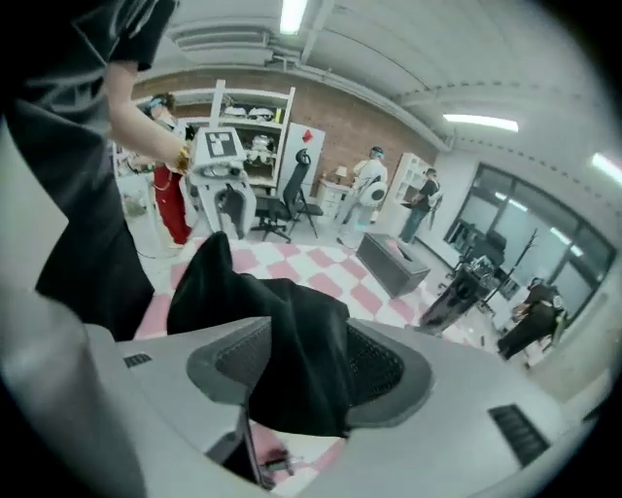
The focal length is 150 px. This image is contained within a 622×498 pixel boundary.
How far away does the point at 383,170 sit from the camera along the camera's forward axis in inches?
74.35

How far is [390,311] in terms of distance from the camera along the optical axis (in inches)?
12.98

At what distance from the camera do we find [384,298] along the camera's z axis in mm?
366

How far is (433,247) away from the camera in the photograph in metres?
3.131

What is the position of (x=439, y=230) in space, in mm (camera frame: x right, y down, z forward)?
(3297, -449, 3000)

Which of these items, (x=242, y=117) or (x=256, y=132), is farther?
(x=256, y=132)

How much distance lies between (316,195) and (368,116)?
2.015 m

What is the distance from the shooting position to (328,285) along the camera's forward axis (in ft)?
1.195

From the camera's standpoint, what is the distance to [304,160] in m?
1.525

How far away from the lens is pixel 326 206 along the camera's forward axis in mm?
2753

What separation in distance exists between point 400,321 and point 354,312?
0.130 metres

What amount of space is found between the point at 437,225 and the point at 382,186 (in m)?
2.646

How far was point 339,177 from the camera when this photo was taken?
2914mm

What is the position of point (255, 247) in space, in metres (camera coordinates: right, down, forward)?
(-0.162, -0.001, 0.423)

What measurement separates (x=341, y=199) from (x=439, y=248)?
2817 millimetres

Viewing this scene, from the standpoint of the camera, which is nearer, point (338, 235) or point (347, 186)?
point (338, 235)

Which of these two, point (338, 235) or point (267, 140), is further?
point (338, 235)

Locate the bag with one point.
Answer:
(292, 332)
